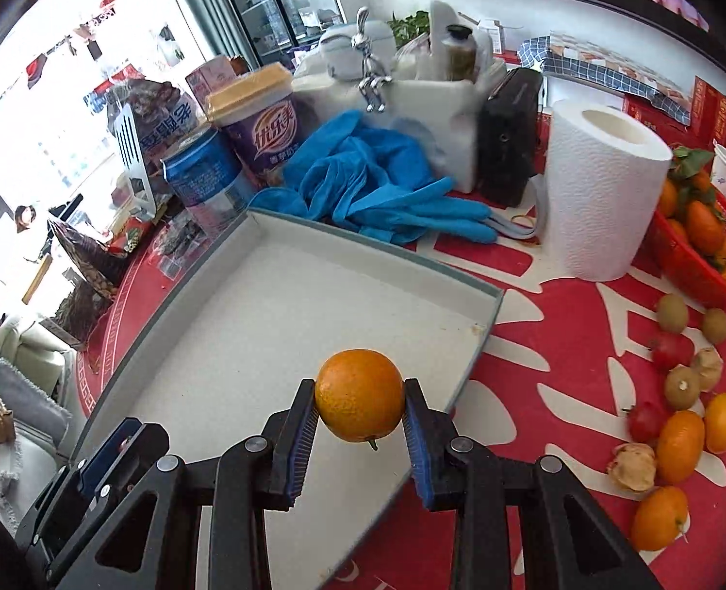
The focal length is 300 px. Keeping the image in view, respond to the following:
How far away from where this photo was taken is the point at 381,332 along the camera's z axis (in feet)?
0.567

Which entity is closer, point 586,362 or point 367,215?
point 586,362

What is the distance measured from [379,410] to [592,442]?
0.119 metres

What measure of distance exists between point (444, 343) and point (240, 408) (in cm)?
12.8

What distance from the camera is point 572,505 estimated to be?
4.7 centimetres

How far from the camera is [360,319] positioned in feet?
0.595

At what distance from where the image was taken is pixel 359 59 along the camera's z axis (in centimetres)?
16.8

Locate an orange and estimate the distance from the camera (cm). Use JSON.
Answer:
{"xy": [359, 402], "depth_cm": 9.5}

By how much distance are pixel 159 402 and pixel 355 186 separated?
0.225 meters

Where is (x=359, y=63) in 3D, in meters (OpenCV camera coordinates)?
(-0.002, -0.170, 0.171)

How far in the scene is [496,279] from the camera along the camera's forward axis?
0.584 ft

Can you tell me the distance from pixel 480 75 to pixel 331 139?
5.12 inches

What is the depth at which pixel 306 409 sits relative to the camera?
94 millimetres

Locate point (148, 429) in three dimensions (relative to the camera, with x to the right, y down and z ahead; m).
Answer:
(-0.103, 0.063, 0.106)

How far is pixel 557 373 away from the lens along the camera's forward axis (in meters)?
0.134

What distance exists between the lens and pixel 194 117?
1.056 ft

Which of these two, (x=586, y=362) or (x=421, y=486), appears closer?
(x=421, y=486)
